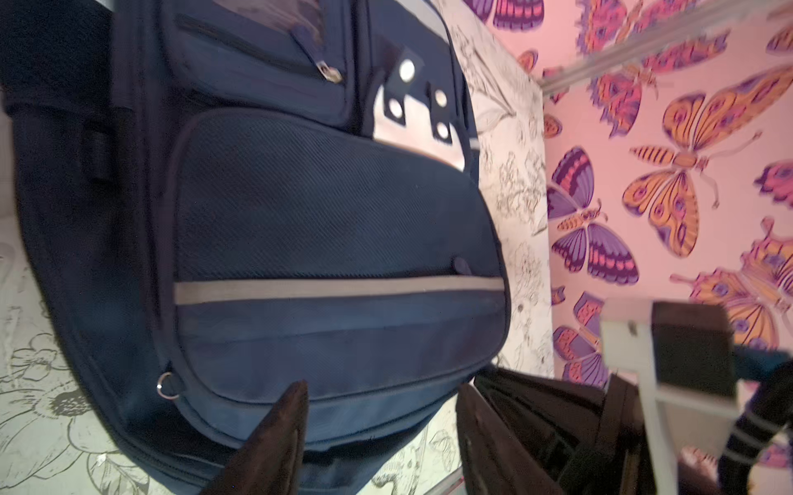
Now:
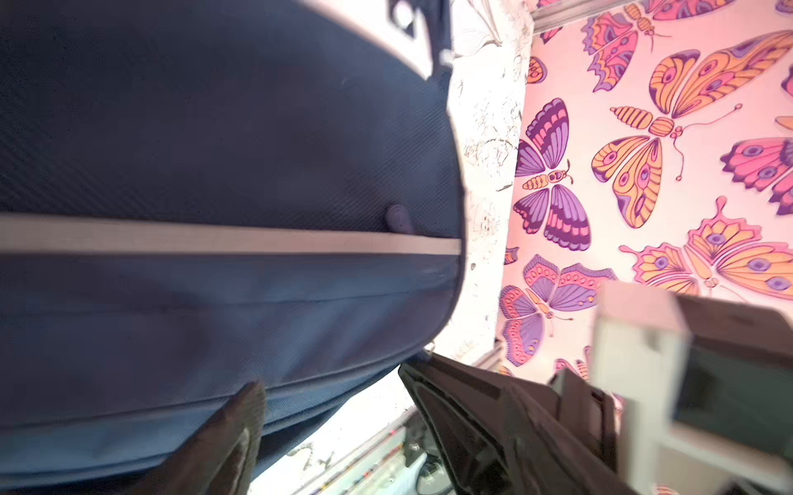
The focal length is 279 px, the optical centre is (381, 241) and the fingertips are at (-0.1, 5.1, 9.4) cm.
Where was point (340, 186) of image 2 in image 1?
[423, 252]
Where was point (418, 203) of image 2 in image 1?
[471, 254]
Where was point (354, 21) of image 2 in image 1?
[413, 147]
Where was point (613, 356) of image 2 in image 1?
[612, 343]
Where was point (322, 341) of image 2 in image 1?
[431, 351]
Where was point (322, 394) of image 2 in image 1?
[428, 395]
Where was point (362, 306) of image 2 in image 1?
[450, 327]
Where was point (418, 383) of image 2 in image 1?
[491, 390]
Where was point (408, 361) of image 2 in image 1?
[481, 373]
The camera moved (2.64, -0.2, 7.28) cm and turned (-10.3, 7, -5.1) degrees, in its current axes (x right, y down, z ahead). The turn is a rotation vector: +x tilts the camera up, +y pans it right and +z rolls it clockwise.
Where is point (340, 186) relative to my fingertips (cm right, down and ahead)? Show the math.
Match in image 1: (423, 252)
Lens distortion: small
Without the rotation = (423, 252) rotated by (10.3, -7, 5.1) degrees = (390, 204)
Shift in x = 390 - 340 = 50 px
Pixels from centre = 390 - 381 = 9 px
Depth = (focal length × move right - pixels from centre × move ahead) / shift = (279 × 2.64 - 9 × 7.28) / 50 = (736.56 - 65.52) / 50 = 671.04 / 50 = 13.4 cm
Right of the camera = (x - centre x) × depth / focal length = (340 - 381) × 13.4 / 279 = -2.0 cm
Down from the camera = (y - centre y) × depth / focal length = (186 - 241) × 13.4 / 279 = -2.6 cm
From the fingertips = (right, down, depth) - fingertips = (-2.0, -2.6, 13.4) - (-0.1, 5.1, 9.4) = (-1.9, -7.7, 4.0) cm
Between the fingers? no
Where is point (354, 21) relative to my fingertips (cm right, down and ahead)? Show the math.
Match in image 1: (413, 147)
Lens distortion: small
Without the rotation = (413, 147) rotated by (10.3, -7, 5.1) degrees = (391, 90)
Shift in y = 90 - 21 = 69 px
Pixels from centre = 90 - 241 = -151 px
Depth = (focal length × move down - pixels from centre × move ahead) / shift = (279 × (-0.2) - (-151) × 7.28) / 69 = (-55.8 - (-1099.28)) / 69 = 1043.48 / 69 = 15.1 cm
Right of the camera ≈ -1.4 cm
Down from the camera ≈ -11.2 cm
From the fingertips = (right, down, depth) - fingertips = (-1.4, -11.2, 15.1) - (-0.1, 5.1, 9.4) = (-1.3, -16.3, 5.7) cm
Between the fingers? no
